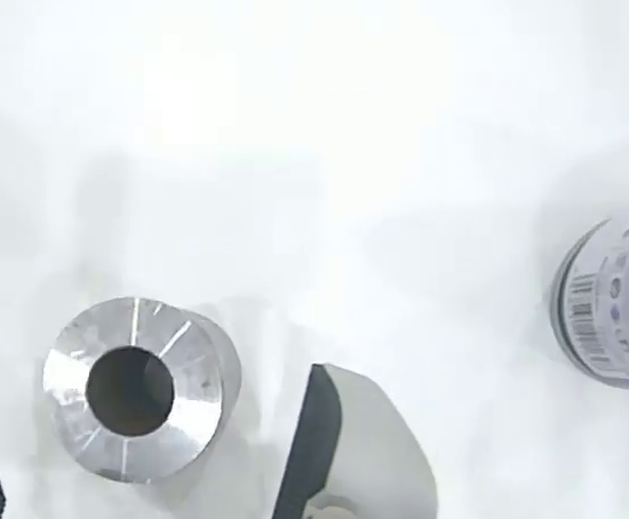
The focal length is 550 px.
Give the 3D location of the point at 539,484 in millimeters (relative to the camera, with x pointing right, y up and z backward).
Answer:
(60, -62, -156)

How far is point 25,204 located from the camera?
15.9 centimetres

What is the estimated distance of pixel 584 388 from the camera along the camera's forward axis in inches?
6.26

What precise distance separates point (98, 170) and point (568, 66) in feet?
0.418

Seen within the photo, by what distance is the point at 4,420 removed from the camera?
0.497 feet

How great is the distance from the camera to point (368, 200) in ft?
0.534

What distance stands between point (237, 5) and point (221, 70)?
0.72 inches

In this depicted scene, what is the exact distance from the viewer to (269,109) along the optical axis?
164mm

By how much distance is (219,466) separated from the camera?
15.3 cm

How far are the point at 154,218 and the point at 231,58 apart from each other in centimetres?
4.9

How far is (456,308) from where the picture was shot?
0.161 meters

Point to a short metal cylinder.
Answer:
[188,422]

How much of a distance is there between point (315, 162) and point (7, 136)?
0.092 metres

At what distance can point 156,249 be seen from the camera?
0.159 metres

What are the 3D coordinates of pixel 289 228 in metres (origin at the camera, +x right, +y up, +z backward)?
(-0.007, 0.007, -0.161)
